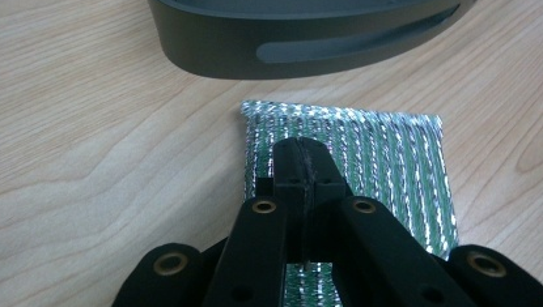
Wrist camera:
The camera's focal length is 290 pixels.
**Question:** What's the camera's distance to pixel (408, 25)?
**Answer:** 156 millimeters

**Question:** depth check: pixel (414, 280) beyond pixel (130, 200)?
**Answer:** No

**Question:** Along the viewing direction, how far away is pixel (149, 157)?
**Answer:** 126 millimeters

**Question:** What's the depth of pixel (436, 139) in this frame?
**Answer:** 135 millimeters

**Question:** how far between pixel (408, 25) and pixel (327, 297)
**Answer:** 145 millimeters

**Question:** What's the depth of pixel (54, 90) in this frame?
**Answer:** 133 millimeters

